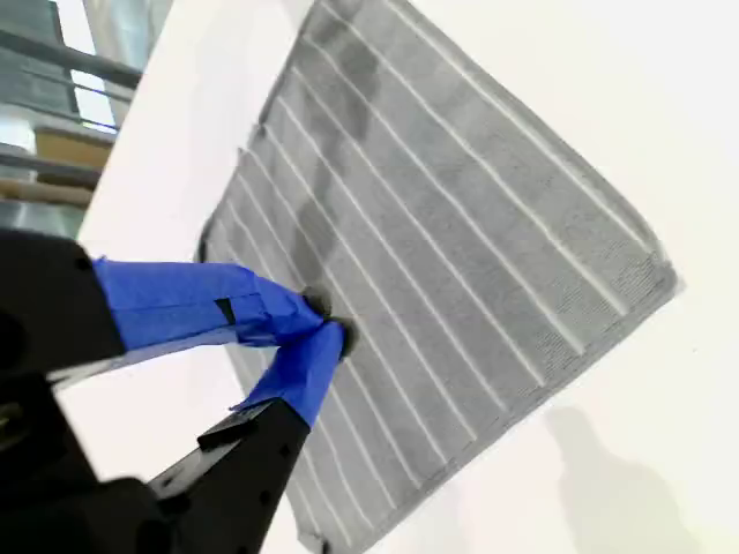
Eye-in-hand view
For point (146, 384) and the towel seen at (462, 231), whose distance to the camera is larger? point (146, 384)
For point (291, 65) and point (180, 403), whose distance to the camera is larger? point (180, 403)
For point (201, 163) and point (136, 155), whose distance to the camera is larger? point (136, 155)
